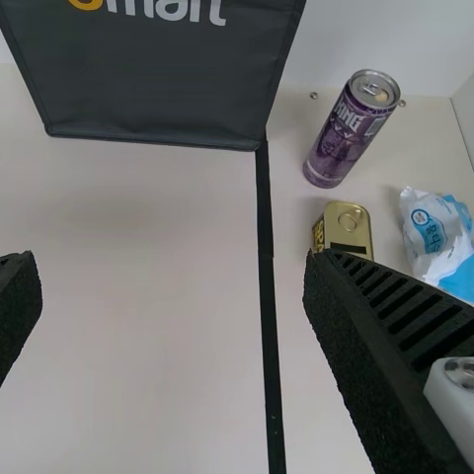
The purple can at pixel (369, 98) length?
A. 15.6 centimetres B. 7.4 centimetres
-> A
Can you estimate how wide the purple can at pixel (369, 98) actually is?
A. 5.2 centimetres B. 10.6 centimetres C. 7.4 centimetres
-> A
Distance of the purple can at pixel (369, 98) from the lens?
A. 39.3 centimetres B. 77.0 centimetres
-> A
